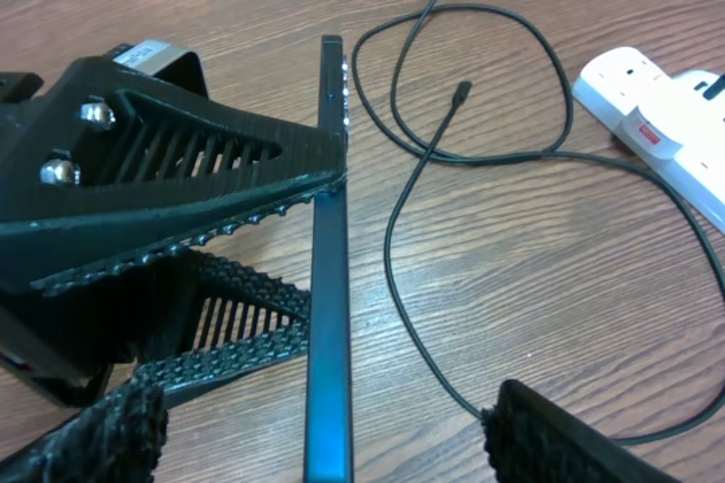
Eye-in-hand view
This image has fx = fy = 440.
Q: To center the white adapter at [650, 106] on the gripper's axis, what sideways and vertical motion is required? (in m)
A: right 0.240 meters; up 0.027 meters
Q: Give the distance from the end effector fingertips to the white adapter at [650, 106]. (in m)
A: 0.365 meters
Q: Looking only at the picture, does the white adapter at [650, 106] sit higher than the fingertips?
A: yes
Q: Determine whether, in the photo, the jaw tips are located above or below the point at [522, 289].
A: below
